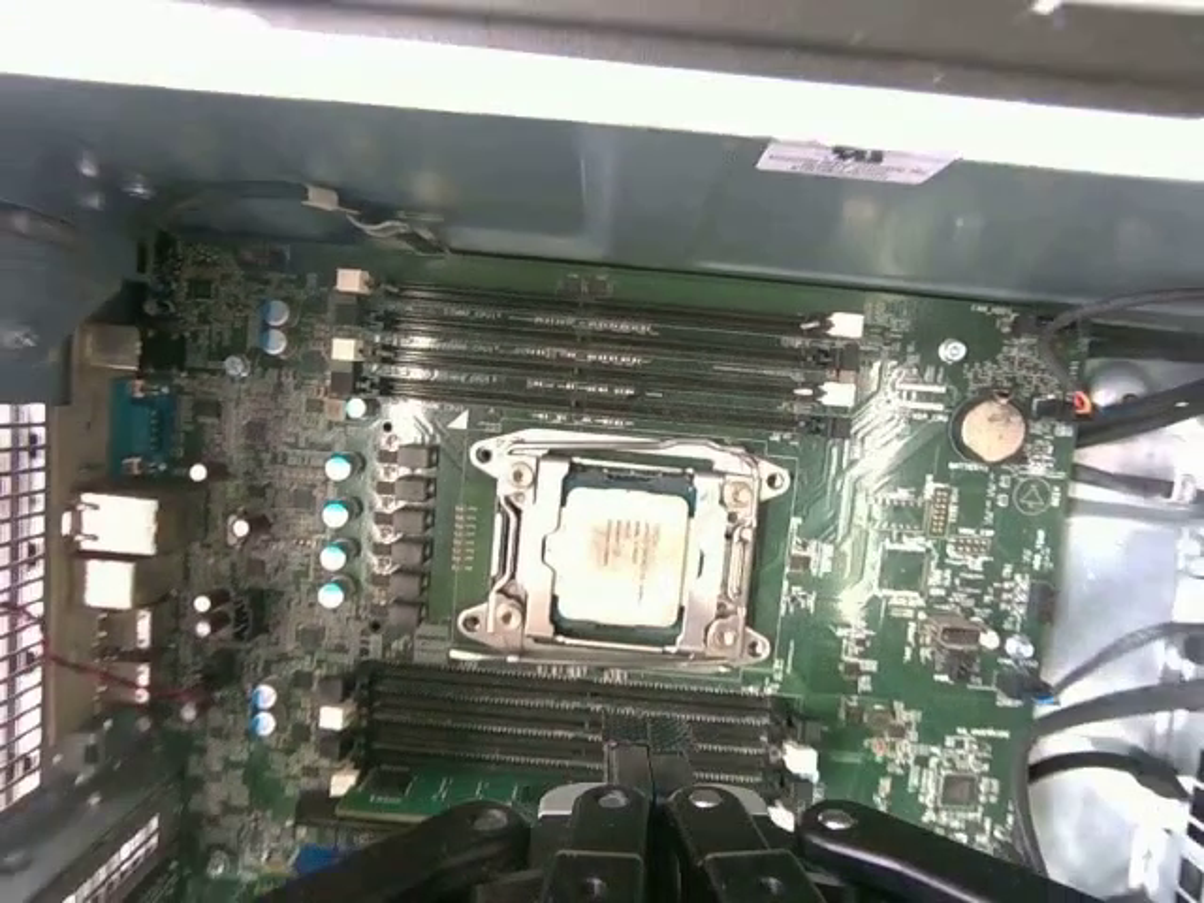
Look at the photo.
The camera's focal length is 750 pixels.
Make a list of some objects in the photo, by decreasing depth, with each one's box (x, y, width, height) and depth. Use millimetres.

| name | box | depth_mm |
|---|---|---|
| black cable | [1050, 623, 154, 75] | 264 |
| black cable | [1072, 465, 104, 35] | 260 |
| black cable | [1027, 749, 162, 52] | 259 |
| black cable | [1076, 399, 128, 49] | 252 |
| black cable | [1089, 378, 115, 45] | 250 |
| green motherboard | [111, 241, 963, 658] | 247 |
| metal CPU socket | [457, 429, 331, 239] | 240 |
| black memory slot | [388, 286, 440, 51] | 239 |
| black cable | [1038, 288, 166, 103] | 224 |
| black cable | [1008, 679, 196, 196] | 190 |

